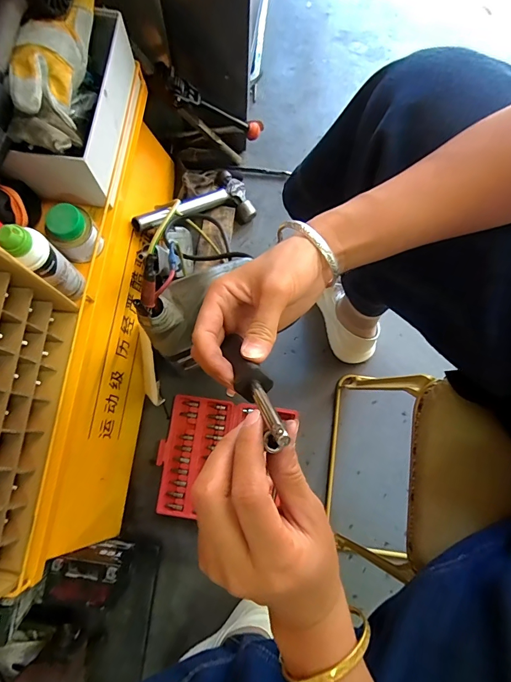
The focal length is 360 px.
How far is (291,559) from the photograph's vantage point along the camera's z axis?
160mm

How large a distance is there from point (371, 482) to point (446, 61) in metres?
0.679

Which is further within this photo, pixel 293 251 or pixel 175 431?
pixel 175 431

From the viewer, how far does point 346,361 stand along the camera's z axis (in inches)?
31.22

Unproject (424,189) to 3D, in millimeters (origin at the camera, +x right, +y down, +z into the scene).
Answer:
(123, -110, 281)

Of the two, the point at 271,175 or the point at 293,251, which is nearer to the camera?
the point at 293,251

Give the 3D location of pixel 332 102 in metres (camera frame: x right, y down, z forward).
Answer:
(0.191, -0.594, 0.964)

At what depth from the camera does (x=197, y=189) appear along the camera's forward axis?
0.809 metres

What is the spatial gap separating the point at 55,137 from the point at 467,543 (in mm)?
673

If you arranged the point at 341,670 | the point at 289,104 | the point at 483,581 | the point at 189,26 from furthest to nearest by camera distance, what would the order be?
the point at 289,104 → the point at 189,26 → the point at 483,581 → the point at 341,670

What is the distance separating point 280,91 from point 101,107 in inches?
23.52

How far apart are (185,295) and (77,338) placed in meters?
0.170

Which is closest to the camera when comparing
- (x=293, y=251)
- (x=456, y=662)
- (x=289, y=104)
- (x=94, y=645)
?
(x=293, y=251)

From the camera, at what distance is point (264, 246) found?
86.6 cm

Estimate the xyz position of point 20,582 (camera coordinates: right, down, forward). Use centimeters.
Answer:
(-29.7, 30.5, 43.0)

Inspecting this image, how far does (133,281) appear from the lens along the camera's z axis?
716mm

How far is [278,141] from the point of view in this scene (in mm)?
932

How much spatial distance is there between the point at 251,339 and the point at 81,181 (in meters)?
0.429

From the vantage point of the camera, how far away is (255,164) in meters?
0.932

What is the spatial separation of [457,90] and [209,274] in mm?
331

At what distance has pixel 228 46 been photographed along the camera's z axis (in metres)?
0.777

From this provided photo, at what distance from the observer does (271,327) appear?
0.247 m

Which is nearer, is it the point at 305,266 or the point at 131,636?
the point at 305,266
